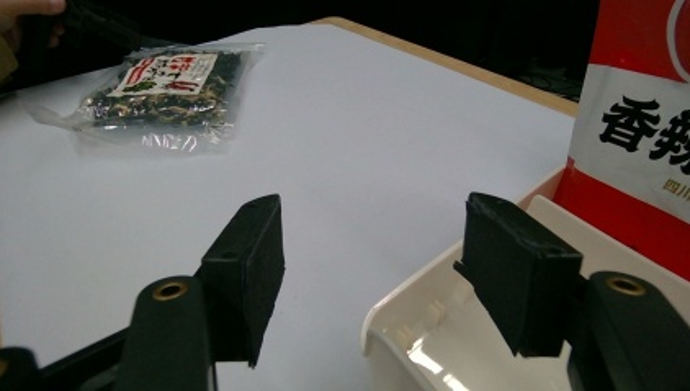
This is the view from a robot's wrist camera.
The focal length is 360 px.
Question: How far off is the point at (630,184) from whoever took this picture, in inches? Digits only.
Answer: 7.5

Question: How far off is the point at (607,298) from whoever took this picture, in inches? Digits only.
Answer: 2.4

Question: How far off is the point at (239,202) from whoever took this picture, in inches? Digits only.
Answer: 11.7

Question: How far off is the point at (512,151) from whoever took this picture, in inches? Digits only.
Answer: 13.4

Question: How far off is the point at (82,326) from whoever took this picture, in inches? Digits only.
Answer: 8.6

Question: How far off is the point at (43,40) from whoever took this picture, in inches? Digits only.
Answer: 16.7

